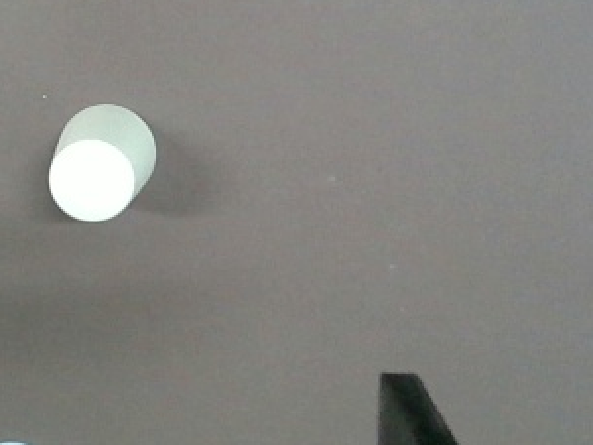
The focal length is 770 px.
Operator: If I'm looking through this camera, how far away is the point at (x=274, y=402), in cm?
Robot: ~65.2 cm
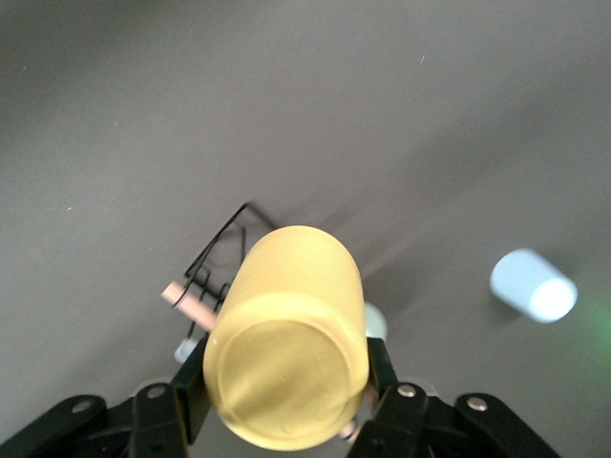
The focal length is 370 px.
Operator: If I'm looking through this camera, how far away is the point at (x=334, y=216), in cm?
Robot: ~49.6 cm
